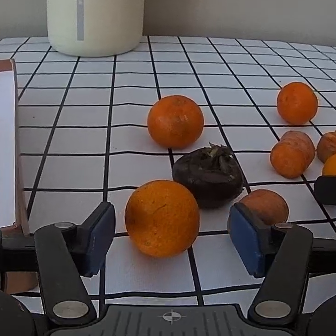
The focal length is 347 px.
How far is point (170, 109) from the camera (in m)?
0.25
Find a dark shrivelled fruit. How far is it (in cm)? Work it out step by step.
Location: (210, 175)
Opposite edges: (194, 151), (224, 205)
Size in the image = √((224 - 194)² + (205 - 151)²) = 62 px
Physical size ≈ 3.8 cm
Distance from the camera = focal length × physical size / size in the image = 347 × 3.8 / 62 = 21.3 cm
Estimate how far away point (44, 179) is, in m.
0.22
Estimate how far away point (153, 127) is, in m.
0.26
